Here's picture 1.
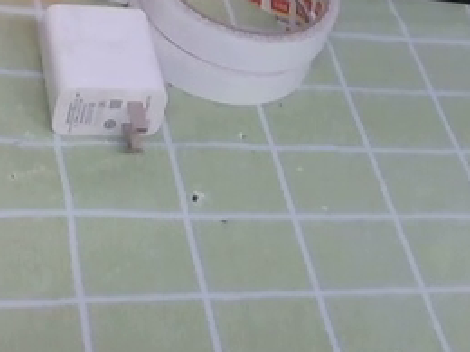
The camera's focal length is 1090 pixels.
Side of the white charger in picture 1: left.
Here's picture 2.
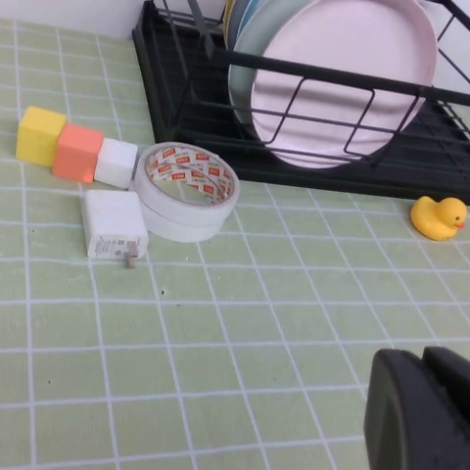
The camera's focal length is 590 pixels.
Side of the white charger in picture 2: left.
